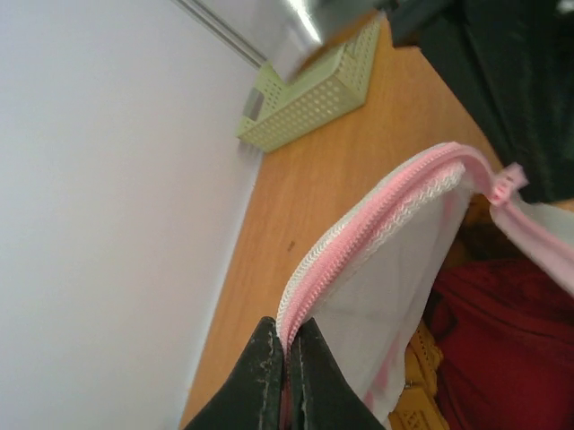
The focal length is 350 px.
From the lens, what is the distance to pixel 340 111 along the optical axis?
58.7 cm

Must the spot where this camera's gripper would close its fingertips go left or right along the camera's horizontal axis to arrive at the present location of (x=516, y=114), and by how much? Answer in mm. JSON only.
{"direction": "right", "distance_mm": 78}

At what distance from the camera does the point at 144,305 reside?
1.906 feet

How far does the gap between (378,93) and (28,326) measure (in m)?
0.612

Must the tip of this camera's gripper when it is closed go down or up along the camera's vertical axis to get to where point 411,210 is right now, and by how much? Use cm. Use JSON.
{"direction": "up", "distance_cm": 3.4}

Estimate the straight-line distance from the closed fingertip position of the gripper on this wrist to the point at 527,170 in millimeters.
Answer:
107

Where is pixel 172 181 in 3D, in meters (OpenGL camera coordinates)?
(-0.210, 0.058, -0.661)

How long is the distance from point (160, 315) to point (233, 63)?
22.85 inches

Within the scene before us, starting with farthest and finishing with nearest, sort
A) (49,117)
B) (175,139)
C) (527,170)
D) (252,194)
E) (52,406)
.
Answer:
(252,194) > (175,139) > (49,117) > (52,406) > (527,170)

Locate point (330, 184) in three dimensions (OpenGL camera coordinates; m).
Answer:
(0.071, 0.042, -0.538)

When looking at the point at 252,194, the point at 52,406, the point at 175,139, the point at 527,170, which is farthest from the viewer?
the point at 252,194

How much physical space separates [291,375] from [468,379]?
23.4cm

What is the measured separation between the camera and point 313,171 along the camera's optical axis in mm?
593

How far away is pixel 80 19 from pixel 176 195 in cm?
35.1

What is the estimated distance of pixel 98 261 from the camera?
55.1 cm

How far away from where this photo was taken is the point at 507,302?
245 mm

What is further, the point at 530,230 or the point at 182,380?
the point at 182,380

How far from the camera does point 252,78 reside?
847 millimetres

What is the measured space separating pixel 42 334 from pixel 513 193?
22.89 inches

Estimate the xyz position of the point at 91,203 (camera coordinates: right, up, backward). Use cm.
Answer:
(-31.0, 1.4, -56.3)

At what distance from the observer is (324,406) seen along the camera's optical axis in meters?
0.057

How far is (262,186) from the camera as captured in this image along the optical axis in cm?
71.8

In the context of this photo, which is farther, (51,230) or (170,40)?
(170,40)

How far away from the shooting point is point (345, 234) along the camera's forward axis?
98mm

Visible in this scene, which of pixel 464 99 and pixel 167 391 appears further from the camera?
pixel 167 391

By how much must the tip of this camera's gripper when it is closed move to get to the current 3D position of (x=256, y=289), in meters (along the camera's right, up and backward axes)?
(-0.046, -0.091, -0.469)
